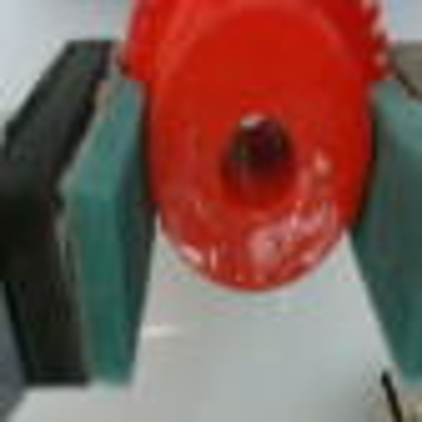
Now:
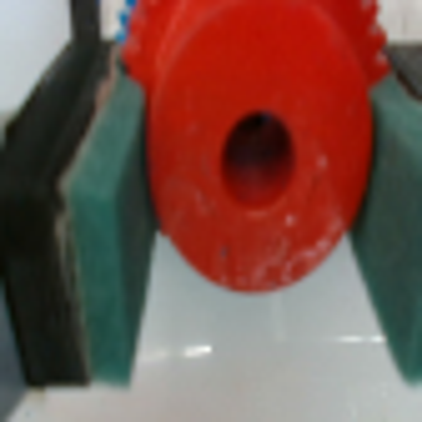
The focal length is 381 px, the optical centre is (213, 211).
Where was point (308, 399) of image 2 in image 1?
out of view
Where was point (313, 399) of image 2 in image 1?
out of view
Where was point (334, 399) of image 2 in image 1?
out of view
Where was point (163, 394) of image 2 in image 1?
out of view
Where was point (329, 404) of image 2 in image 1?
out of view
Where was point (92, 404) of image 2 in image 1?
out of view
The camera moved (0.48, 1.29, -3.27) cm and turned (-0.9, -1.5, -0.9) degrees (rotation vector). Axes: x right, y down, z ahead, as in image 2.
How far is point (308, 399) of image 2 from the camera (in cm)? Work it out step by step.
Match in image 1: out of view, so can't triangulate
Depth ~ 39.5 cm
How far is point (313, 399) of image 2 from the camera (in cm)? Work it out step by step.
Match in image 1: out of view, so can't triangulate
Depth ~ 39.5 cm
